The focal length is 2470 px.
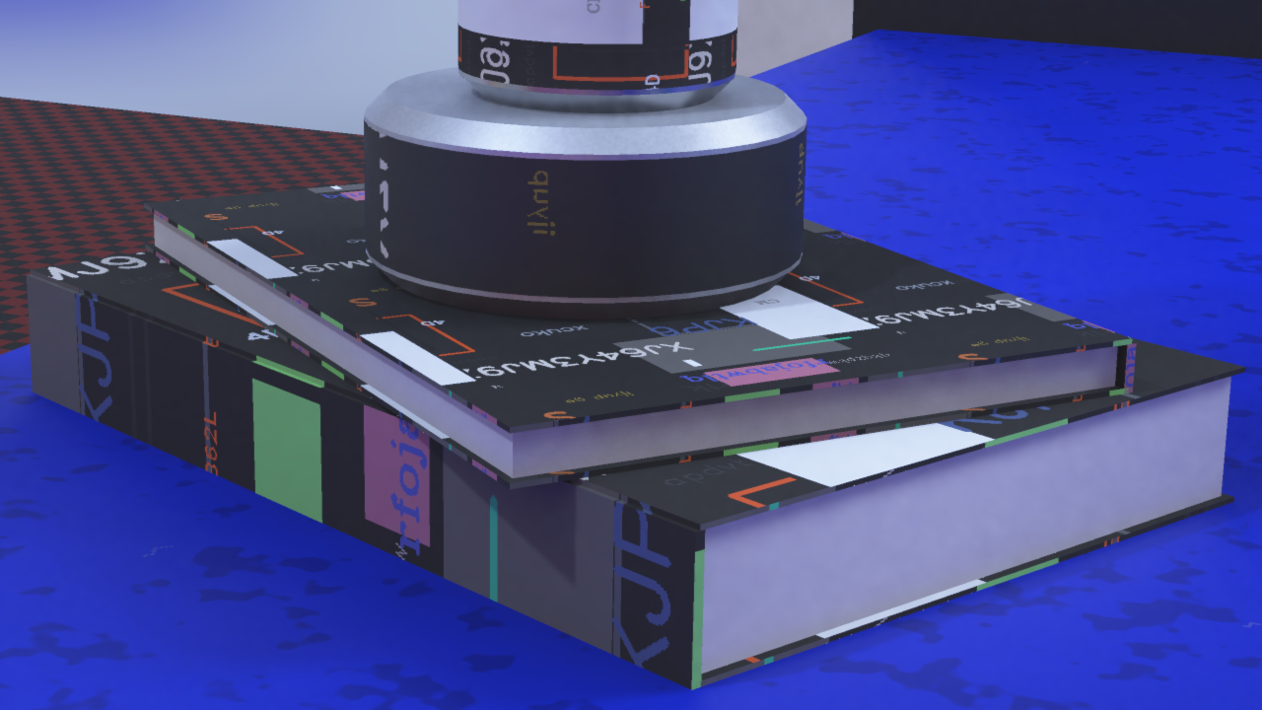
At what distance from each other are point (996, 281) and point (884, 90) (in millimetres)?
297

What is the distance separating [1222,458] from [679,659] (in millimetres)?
139

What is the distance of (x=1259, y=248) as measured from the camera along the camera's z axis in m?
0.678

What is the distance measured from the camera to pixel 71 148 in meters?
5.379

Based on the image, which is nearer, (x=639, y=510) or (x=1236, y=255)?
(x=639, y=510)

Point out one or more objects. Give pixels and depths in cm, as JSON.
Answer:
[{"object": "can", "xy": [583, 200], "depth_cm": 43.8}]

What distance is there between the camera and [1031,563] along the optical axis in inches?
17.02

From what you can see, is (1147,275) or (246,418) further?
(1147,275)

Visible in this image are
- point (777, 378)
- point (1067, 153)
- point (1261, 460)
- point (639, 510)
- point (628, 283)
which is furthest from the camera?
point (1067, 153)

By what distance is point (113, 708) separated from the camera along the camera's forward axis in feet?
1.210

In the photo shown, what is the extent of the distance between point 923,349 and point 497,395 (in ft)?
0.261

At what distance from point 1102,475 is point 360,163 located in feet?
16.062

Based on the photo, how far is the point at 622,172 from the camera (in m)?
0.437

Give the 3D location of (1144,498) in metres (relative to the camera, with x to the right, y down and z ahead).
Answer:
(0.094, 0.026, 0.453)

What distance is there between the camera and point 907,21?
1.072 m

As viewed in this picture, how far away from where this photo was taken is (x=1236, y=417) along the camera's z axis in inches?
20.60

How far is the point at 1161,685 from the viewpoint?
0.384 meters

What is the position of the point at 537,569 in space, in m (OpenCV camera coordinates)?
(-0.015, 0.035, 0.403)
